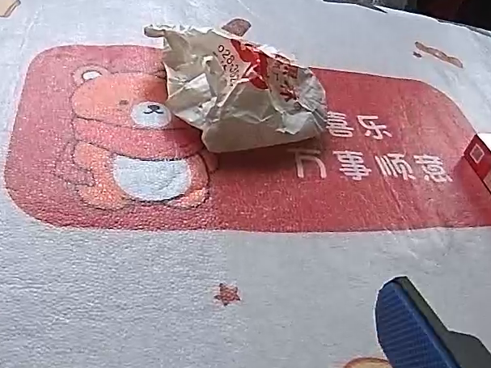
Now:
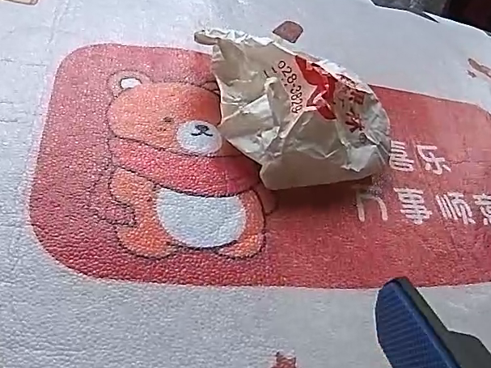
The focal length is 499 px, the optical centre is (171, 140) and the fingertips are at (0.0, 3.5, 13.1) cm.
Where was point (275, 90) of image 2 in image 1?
[211, 67]
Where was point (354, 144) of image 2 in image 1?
[289, 111]
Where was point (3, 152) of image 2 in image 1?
out of view
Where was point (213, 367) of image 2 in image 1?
[162, 296]
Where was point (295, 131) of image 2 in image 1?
[230, 100]
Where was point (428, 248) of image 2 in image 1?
[367, 200]
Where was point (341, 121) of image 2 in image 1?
[275, 92]
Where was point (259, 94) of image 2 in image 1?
[199, 72]
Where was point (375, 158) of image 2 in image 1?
[311, 123]
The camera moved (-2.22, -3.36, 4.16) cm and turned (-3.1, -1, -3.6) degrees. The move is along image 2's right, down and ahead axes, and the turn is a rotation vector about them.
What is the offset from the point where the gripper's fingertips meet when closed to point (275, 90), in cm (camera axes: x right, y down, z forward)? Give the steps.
Match in image 1: (211, 67)
Lens distortion: small
With the camera's turn undone = (211, 67) rotated by (3.1, 1, 3.6) degrees = (226, 42)
Parallax in x = 226 - 275 = -49 px
Pixels from centre = 226 - 171 = 55 px
Depth = (focal length × move right - pixels from centre × move ahead) / parallax = (499 × (-2.22) - 55 × 4.16) / (-49) = (-1107.78 - 228.8) / (-49) = -1336.58 / (-49) = 27.3 cm
Right of the camera = (x - centre x) × depth / focal length = (275 - 171) × 27.3 / 499 = 5.7 cm
Down from the camera = (y - centre y) × depth / focal length = (90 - 140) × 27.3 / 499 = -2.7 cm
From the fingertips = (right, down, depth) - fingertips = (5.7, -2.7, 27.3) - (0.0, 3.5, 13.1) = (5.7, -6.2, 14.2) cm
Between the fingers? no
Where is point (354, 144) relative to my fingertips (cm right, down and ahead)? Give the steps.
Match in image 1: (289, 111)
Lens distortion: too large to triangulate
Depth ≈ 28.2 cm
Right of the camera ≈ 10.9 cm
Down from the camera ≈ 0.2 cm
From the fingertips = (right, down, depth) - fingertips = (10.9, 0.2, 28.2) - (0.0, 3.5, 13.1) = (10.9, -3.3, 15.1) cm
Between the fingers? no
